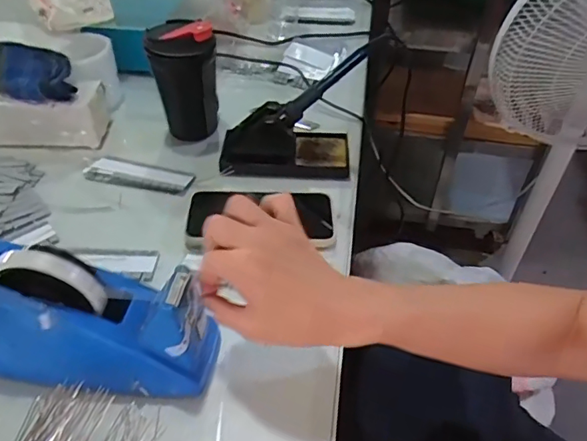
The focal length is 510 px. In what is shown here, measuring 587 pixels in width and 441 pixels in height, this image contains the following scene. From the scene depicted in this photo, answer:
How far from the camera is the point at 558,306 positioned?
379 millimetres

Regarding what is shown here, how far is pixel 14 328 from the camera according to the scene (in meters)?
0.39

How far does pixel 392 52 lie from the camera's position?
1.19 meters

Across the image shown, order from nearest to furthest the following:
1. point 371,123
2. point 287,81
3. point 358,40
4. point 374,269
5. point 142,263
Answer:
point 142,263 < point 287,81 < point 358,40 < point 374,269 < point 371,123

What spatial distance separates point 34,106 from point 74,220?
17.0 centimetres

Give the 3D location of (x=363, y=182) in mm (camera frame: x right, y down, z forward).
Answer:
(208, -113, 1505)

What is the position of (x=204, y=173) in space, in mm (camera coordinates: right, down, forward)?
(-109, -58, 624)

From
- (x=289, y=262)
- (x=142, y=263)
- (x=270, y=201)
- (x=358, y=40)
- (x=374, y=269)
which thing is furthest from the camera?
(x=374, y=269)

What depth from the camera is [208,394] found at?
41.7 cm

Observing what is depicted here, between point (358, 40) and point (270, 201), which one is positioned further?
point (358, 40)

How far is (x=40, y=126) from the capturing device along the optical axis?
640mm

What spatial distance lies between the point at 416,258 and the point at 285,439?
26.59 inches

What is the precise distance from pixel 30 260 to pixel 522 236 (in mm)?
986

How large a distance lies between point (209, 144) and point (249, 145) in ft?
0.27

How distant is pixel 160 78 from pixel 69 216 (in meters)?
0.20

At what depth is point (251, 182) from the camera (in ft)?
2.01

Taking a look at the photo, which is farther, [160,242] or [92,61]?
[92,61]

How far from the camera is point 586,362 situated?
376mm

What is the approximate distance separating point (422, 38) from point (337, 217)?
28.75 inches

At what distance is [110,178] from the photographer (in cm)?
61.5

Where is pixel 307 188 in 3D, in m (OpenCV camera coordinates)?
(0.017, -0.038, 0.616)

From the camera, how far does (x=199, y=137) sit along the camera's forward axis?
68.4cm
